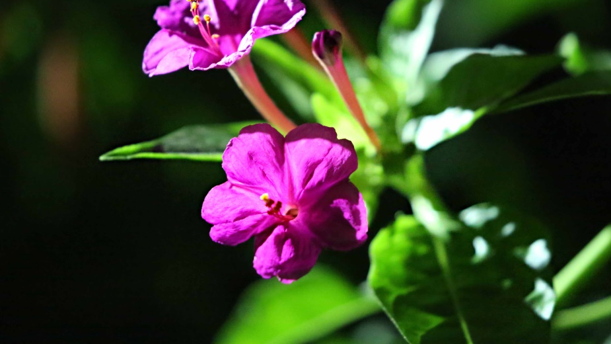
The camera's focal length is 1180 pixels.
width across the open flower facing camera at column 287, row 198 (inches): 0.9
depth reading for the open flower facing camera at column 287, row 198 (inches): 6.7
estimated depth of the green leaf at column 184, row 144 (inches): 6.7
